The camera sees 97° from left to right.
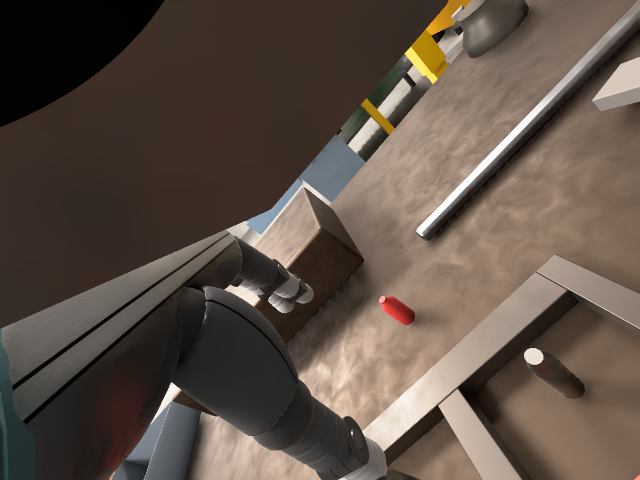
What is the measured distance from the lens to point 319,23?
0.026 meters

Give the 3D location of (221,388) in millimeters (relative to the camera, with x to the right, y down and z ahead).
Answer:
(-27, 41, 77)

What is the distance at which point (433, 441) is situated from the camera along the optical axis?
41.8 centimetres

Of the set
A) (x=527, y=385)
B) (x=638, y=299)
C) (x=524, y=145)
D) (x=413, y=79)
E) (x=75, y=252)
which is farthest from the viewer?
(x=413, y=79)

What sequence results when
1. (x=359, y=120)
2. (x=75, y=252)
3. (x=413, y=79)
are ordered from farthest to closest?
(x=413, y=79), (x=359, y=120), (x=75, y=252)

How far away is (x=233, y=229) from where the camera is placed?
26.445 feet

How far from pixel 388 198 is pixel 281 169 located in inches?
36.34

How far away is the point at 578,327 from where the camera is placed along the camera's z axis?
362 mm

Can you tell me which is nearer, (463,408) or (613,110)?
(463,408)

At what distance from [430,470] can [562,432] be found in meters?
0.179

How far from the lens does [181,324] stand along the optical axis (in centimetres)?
7.3

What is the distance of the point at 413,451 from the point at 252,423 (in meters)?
0.470

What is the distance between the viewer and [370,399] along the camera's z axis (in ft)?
1.791

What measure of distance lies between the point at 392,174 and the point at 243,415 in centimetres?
101.6

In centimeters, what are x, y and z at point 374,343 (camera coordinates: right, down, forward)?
(12.0, 22.7, 62.0)

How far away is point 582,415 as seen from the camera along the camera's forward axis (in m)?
0.315

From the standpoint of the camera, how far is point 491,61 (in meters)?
0.919

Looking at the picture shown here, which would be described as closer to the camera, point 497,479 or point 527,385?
point 497,479

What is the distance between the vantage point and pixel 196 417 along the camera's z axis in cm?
111.0

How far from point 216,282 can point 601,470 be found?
0.427 m

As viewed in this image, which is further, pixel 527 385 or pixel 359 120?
pixel 359 120

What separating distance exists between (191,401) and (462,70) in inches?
59.78

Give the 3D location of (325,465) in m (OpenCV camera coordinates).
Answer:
(0.002, 0.080, 0.100)
